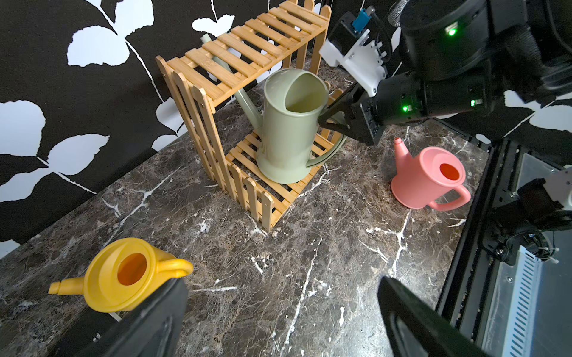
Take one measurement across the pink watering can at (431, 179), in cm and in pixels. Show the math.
Physical size ≈ 13.1 cm
Edges: (429, 206), (434, 146)
Size in the image = √((434 − 429)² + (206 − 146)²) = 60 px
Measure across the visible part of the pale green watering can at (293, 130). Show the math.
Physical size ≈ 22.1 cm
Edges: (277, 70), (306, 175)
Size in the image = √((306 − 277)² + (175 − 70)²) = 109 px
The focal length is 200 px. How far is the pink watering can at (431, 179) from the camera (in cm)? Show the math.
Depth = focal length × physical size ÷ size in the image = 200 × 13.1 ÷ 60 = 43.7 cm
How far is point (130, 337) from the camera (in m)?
0.063
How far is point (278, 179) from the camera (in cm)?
46.7
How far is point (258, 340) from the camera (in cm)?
35.8
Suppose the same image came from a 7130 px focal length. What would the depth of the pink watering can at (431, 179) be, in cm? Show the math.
Depth = focal length × physical size ÷ size in the image = 7130 × 13.1 ÷ 60 = 1556.7 cm
